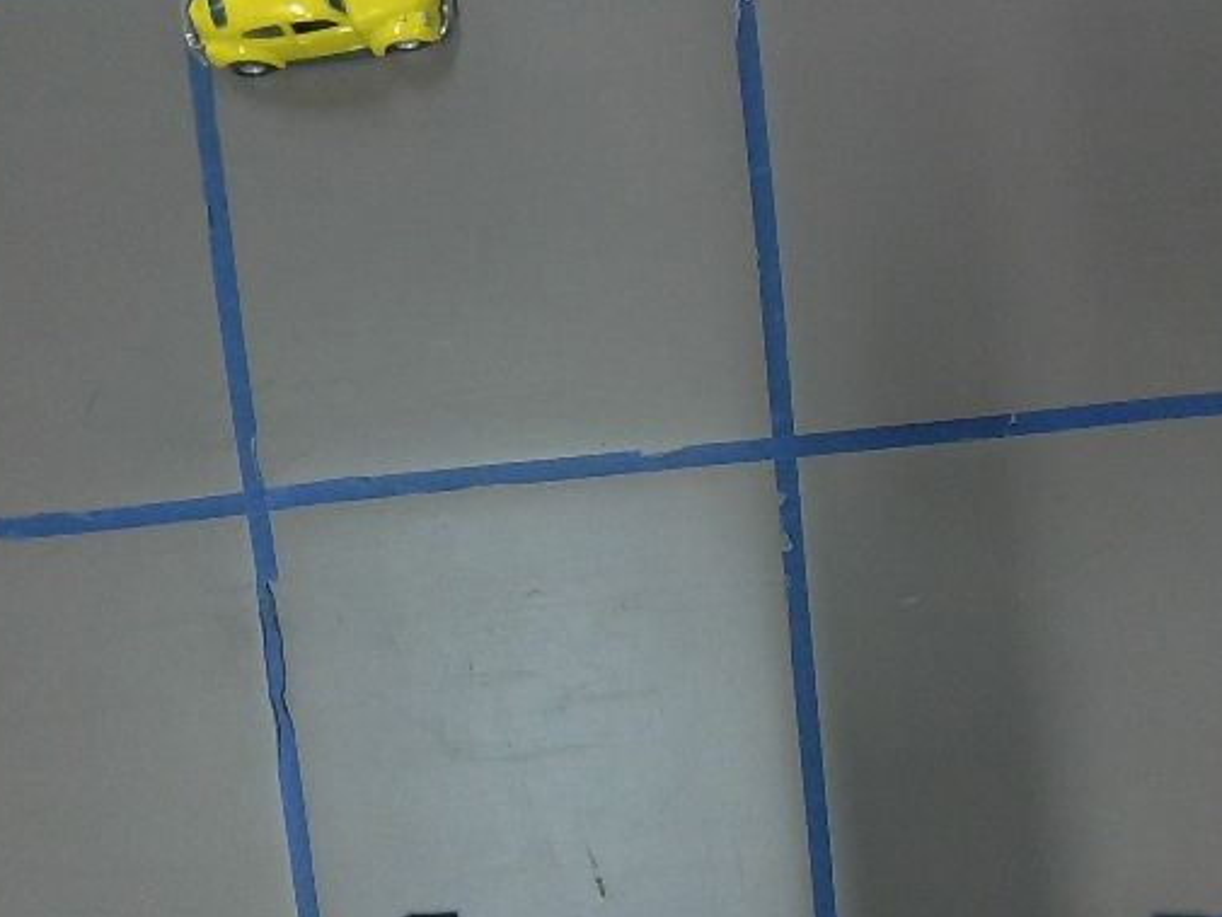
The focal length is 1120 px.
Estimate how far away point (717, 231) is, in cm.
49.8
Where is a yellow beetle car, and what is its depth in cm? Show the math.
Pixel: (257, 13)
Endpoints: (182, 15), (453, 15)
Size in the image = 453 − 182 = 271 px
True size ≈ 11.2 cm
Distance from the camera = focal length × true size ÷ size in the image = 1120 × 11.2 ÷ 271 = 46.3 cm
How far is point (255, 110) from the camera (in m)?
0.500
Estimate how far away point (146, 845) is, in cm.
52.9
